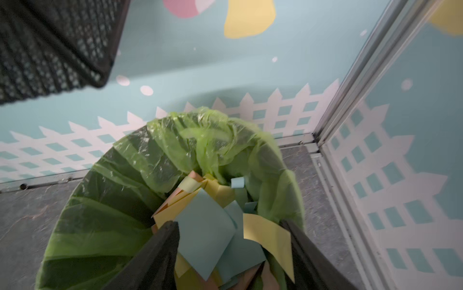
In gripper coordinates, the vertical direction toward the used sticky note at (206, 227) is down.
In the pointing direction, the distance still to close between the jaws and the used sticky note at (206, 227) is 0.085 meters.
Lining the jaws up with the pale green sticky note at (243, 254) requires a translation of 0.019 meters right and 0.132 meters down.
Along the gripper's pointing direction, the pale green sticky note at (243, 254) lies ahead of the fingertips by 0.066 meters.
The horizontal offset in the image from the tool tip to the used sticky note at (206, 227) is 0.030 meters left.
